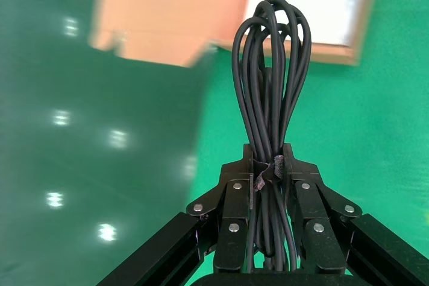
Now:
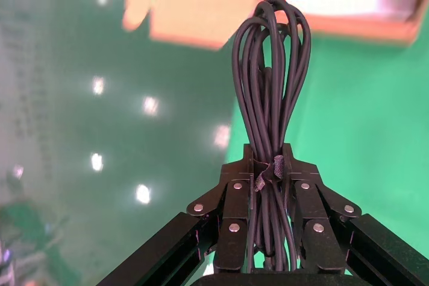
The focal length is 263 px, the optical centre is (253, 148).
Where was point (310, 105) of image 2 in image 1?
hidden
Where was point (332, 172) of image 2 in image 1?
hidden
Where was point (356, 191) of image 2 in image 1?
hidden
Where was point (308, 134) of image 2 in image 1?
hidden
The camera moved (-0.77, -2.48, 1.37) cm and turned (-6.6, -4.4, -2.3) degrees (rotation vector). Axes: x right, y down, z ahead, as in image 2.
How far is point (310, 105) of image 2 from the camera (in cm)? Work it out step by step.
In image 1: hidden, so can't triangulate
Depth ≈ 33.4 cm
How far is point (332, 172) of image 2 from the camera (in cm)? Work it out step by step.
In image 1: hidden, so can't triangulate
Depth ≈ 33.6 cm
